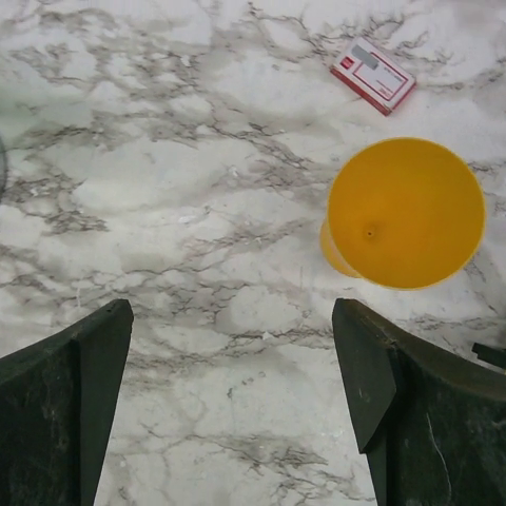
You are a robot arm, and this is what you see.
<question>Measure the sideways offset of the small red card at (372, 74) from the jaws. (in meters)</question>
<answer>0.122 m to the right, approximately.</answer>
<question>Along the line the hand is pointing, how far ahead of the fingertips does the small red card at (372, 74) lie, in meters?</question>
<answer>Still 0.281 m.</answer>
